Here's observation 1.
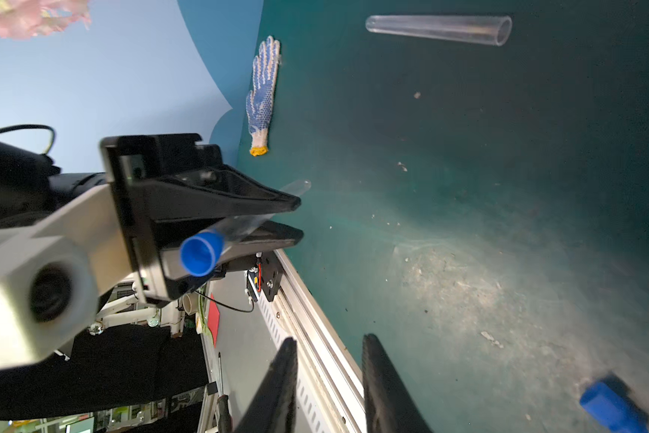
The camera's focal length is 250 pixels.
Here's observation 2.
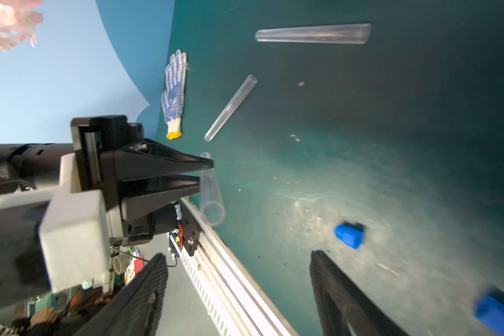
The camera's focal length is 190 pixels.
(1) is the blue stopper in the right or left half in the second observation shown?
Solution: right
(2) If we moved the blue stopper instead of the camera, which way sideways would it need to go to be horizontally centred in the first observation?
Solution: right
